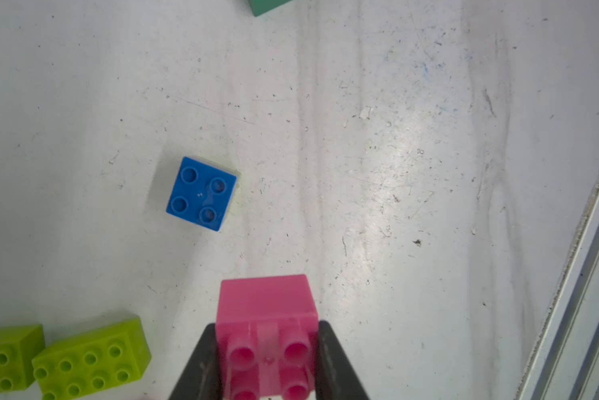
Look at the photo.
Which direction, left or right, in the image should the pink brick @ (267,312) be carried to place it onto the lime brick @ (101,359)?
Answer: Left
From the camera's view, which way should the lime brick @ (101,359) not be slid if it is meant to get closer to the pink brick @ (267,312) sideways: left or right?
Answer: Left
